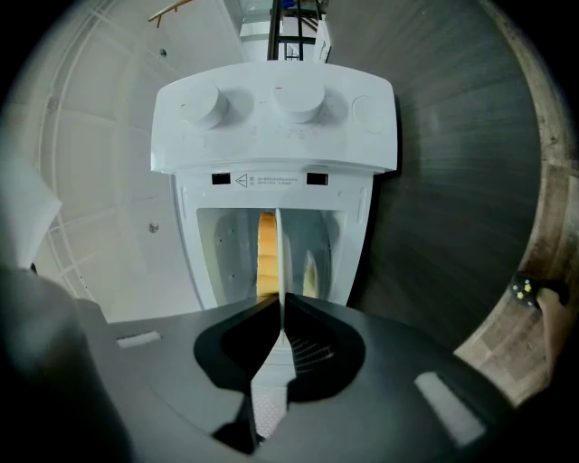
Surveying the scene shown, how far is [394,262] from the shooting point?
0.120 m

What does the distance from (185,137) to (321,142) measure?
122mm

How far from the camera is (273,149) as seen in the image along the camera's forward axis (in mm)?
104

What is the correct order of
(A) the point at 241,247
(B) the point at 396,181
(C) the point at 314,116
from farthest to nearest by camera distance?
(A) the point at 241,247 > (B) the point at 396,181 > (C) the point at 314,116

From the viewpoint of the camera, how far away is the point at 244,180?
0.447 ft

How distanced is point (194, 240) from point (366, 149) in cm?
21.3

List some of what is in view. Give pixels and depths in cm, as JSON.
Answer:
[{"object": "white two-knob microwave", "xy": [270, 136], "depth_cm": 9.7}]

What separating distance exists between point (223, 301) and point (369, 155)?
0.294 meters

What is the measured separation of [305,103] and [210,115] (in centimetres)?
7.5

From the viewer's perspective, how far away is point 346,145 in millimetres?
97

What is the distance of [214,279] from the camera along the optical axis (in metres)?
0.193

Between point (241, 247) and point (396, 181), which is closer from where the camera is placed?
point (396, 181)

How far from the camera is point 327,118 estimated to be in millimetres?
89

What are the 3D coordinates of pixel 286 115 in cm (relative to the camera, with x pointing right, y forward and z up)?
(0.1, 8.7, 8.7)

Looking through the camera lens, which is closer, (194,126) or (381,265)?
(194,126)

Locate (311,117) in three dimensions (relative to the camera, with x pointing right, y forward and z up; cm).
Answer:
(2.0, 8.8, 8.7)

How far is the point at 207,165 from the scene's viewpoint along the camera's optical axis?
12.4 cm

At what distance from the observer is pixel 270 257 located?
116mm
